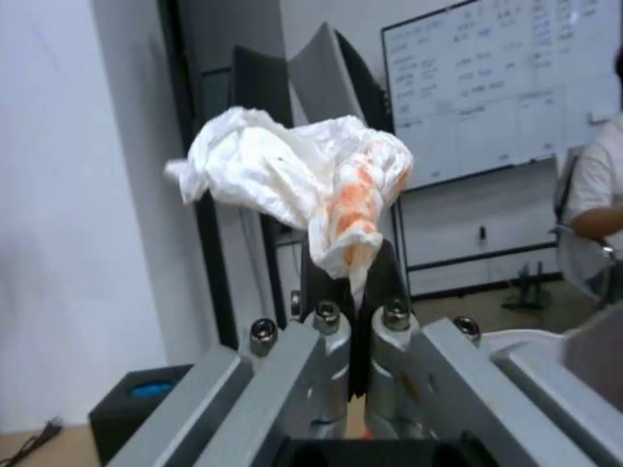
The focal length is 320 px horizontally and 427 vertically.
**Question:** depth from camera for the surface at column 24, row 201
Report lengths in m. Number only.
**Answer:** 0.719

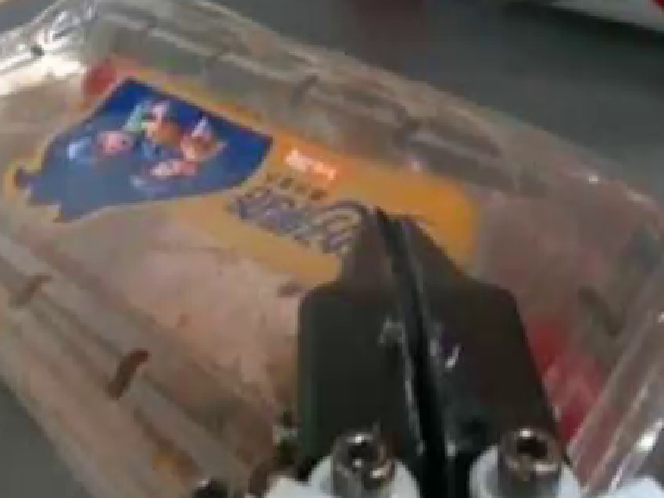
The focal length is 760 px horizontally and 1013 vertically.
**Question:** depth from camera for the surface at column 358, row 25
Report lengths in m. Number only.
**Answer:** 0.363

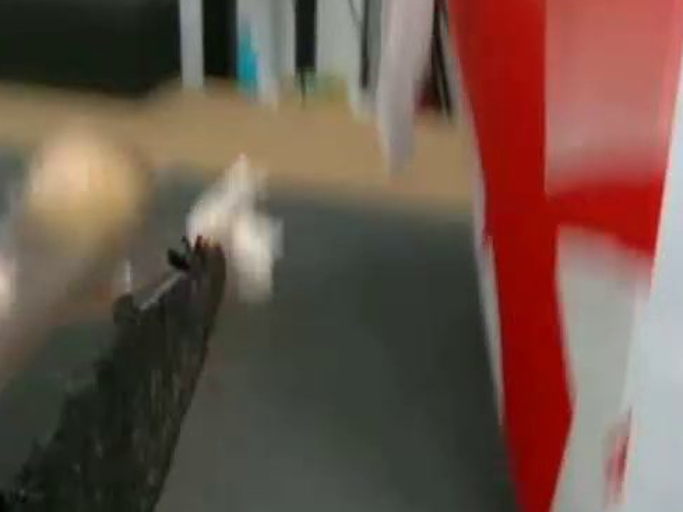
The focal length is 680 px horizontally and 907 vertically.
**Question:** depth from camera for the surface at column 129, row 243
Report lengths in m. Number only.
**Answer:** 0.532

